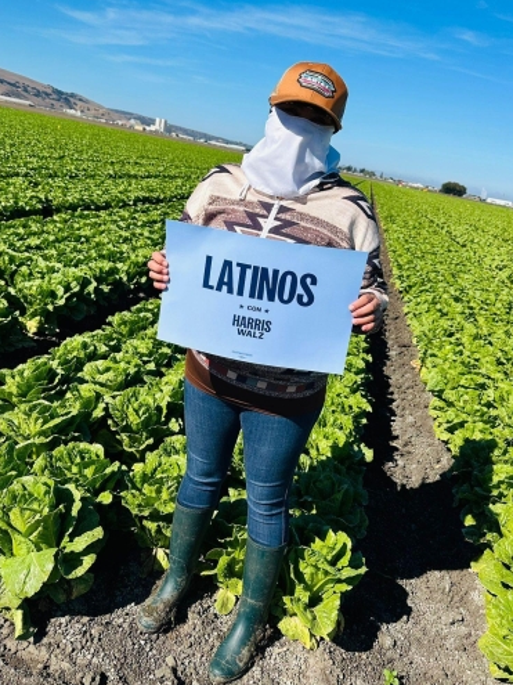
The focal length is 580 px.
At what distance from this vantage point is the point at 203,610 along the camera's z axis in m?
3.57

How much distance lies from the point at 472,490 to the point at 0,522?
396 cm

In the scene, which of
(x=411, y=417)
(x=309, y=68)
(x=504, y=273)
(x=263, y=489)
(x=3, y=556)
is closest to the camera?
(x=309, y=68)

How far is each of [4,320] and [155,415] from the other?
2814mm

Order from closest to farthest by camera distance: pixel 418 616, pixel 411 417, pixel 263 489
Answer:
pixel 263 489 → pixel 418 616 → pixel 411 417

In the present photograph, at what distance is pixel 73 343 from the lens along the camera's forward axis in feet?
19.2

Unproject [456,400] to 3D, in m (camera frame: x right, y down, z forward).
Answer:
(2.31, 0.66, 6.76)

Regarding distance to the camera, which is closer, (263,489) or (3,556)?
(263,489)

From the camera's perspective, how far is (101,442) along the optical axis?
4.79 m

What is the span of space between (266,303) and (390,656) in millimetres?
2525

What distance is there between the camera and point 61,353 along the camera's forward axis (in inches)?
222

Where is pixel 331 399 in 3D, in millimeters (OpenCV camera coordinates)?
(750, 566, 5884)

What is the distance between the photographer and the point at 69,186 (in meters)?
18.8

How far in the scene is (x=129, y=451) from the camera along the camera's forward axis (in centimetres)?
476

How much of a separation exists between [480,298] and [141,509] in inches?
446

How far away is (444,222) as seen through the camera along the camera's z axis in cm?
3737

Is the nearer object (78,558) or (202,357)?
(202,357)

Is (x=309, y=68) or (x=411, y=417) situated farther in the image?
(x=411, y=417)

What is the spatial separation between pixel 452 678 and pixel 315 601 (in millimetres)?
1012

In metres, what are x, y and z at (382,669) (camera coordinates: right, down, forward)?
(0.74, 1.92, 3.53)

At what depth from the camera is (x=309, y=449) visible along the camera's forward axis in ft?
15.9

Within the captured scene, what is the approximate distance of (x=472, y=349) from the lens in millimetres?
8877

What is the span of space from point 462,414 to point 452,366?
1.51 meters
